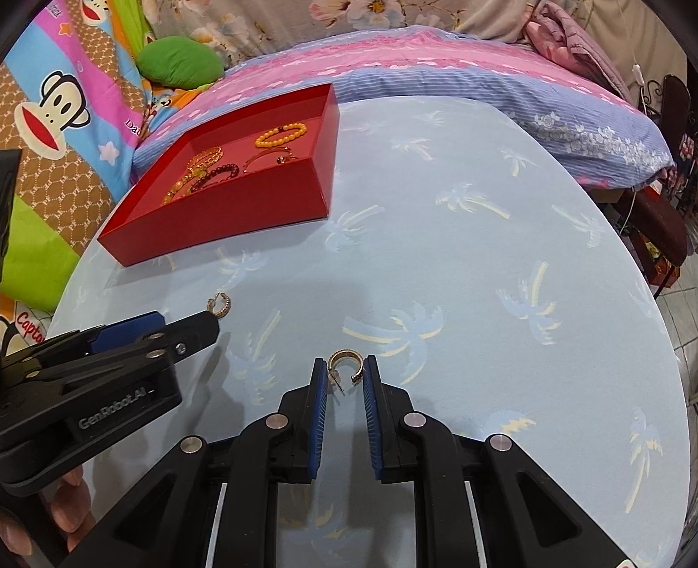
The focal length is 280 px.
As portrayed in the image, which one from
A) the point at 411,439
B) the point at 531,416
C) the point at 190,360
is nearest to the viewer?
the point at 411,439

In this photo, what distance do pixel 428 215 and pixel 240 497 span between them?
7.38 inches

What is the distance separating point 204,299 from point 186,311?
0.71 inches

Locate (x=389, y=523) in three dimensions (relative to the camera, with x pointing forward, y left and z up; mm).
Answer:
(87, -18, -102)

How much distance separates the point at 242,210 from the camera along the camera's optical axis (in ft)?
0.633

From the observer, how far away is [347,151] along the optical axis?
0.262 metres

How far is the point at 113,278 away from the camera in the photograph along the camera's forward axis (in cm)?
23.6

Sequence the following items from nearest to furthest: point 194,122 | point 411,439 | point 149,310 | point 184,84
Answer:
point 411,439, point 149,310, point 194,122, point 184,84

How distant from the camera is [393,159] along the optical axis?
0.237m

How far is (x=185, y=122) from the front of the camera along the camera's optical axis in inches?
17.50

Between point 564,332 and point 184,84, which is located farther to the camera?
point 184,84

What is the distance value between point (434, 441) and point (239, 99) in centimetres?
60.0

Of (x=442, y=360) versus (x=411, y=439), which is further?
(x=442, y=360)

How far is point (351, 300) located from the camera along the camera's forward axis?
6.25 inches

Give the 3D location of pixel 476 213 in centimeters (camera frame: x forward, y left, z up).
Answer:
(18.0, -8.9, 5.1)

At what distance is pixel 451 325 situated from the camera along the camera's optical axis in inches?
5.40

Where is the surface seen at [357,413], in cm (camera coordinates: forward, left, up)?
(12.1, -0.4, -6.0)

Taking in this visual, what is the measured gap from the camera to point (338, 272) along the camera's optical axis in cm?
17.2

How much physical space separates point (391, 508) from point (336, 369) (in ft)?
0.243

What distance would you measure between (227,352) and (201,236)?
0.112 metres

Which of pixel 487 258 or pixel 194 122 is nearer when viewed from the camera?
pixel 487 258

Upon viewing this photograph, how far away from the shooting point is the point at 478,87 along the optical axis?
0.345 m

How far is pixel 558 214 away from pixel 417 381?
0.168 metres
